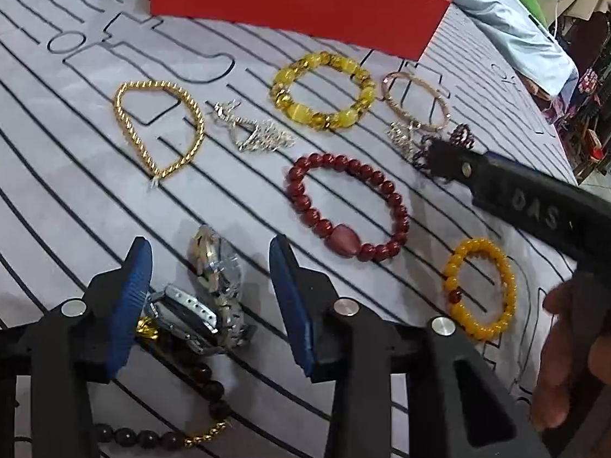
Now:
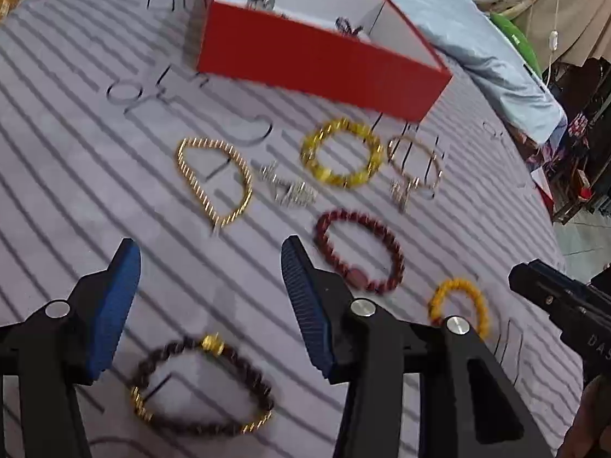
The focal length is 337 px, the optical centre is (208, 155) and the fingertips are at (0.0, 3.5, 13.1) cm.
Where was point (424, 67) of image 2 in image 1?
out of view
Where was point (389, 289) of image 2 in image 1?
[389, 254]
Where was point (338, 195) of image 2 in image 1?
[318, 137]
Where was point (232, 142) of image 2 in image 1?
[183, 82]
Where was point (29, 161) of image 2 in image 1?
out of view
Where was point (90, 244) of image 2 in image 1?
[11, 207]
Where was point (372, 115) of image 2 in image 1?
[361, 50]
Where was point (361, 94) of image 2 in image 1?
[347, 29]
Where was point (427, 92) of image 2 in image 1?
[425, 23]
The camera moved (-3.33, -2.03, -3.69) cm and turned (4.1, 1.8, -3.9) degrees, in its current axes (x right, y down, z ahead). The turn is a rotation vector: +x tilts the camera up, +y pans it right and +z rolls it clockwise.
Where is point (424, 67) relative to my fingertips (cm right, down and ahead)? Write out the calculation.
Match in image 1: out of view, so can't triangulate
Depth ≈ 23.7 cm
Right of the camera ≈ 18.3 cm
Down from the camera ≈ -7.5 cm
Offset = (right, down, depth) - fingertips = (18.3, -7.5, 23.7) - (0.0, 3.5, 13.1) = (18.3, -11.0, 10.6) cm
Between the fingers? no
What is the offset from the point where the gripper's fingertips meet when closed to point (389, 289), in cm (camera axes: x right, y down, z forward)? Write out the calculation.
Match in image 1: (389, 254)
Lens distortion: too large to triangulate
Depth ≈ 17.5 cm
Right of the camera ≈ 11.2 cm
Down from the camera ≈ 8.3 cm
Offset = (right, down, depth) - fingertips = (11.2, 8.3, 17.5) - (0.0, 3.5, 13.1) = (11.2, 4.8, 4.4) cm
Between the fingers? no
